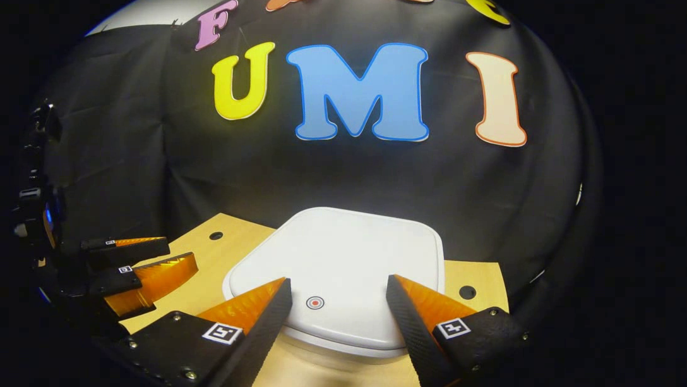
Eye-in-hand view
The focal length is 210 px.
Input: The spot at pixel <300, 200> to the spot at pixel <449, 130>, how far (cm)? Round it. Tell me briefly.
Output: My estimate is 53 cm.
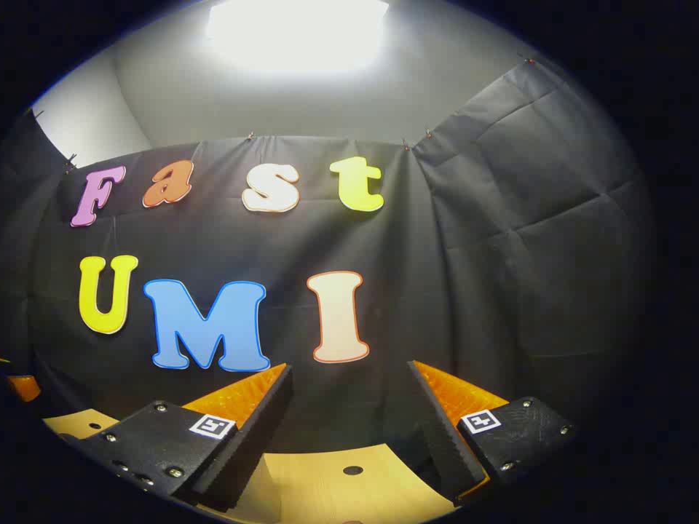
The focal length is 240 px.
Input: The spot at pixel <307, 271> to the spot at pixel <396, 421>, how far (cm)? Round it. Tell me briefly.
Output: My estimate is 75 cm.
